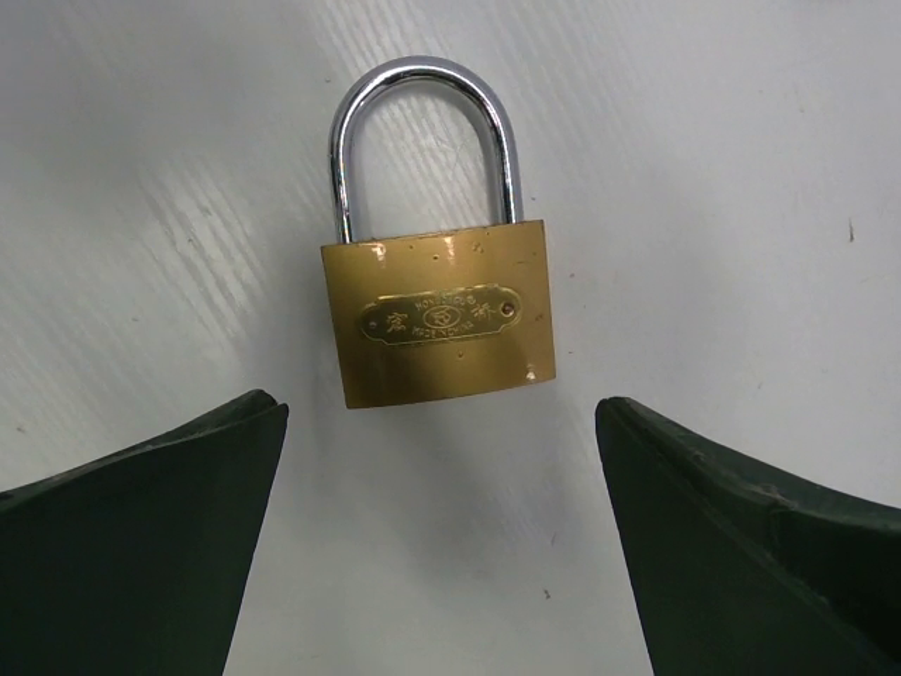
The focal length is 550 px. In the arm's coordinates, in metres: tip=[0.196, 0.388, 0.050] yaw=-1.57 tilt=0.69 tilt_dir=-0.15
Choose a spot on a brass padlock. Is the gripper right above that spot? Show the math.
Brass padlock: at (442, 313)
Spot straight below the gripper: (431, 384)
Error right in the image ~ 0.003 m
Error up in the image ~ 0.022 m
Image right, in the arm's axes = (cos(yaw), sin(yaw)) = (cos(-1.57), sin(-1.57)) = (0.001, -1.000)
Image up, in the arm's axes = (-sin(yaw), cos(yaw)) = (1.000, 0.001)
Move = error right * image right + error up * image up = 0.003 * (0.001, -1.000) + 0.022 * (1.000, 0.001) = (0.022, -0.003) m
Goal = tip + move = (0.196, 0.388) + (0.022, -0.003) = (0.218, 0.385) m
Length of the move = sqrt(0.022**2 + (-0.003)**2) = 0.022 m
Lined up (within 0.02 m)? 0.022 >= 0.02, so no
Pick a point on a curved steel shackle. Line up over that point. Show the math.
Curved steel shackle: at (408, 69)
Spot straight below the gripper: (431, 384)
Error right in the image ~ -0.006 m
Error up in the image ~ 0.092 m
Image right, in the arm's axes = (cos(yaw), sin(yaw)) = (cos(-1.57), sin(-1.57)) = (0.001, -1.000)
Image up, in the arm's axes = (-sin(yaw), cos(yaw)) = (1.000, 0.001)
Move = error right * image right + error up * image up = -0.006 * (0.001, -1.000) + 0.092 * (1.000, 0.001) = (0.092, 0.006) m
Goal = tip + move = (0.196, 0.388) + (0.092, 0.006) = (0.288, 0.394) m
Length of the move = sqrt(0.092**2 + 0.006**2) = 0.092 m
Lined up before moving (within 0.02 m)? 0.092 >= 0.02, so no
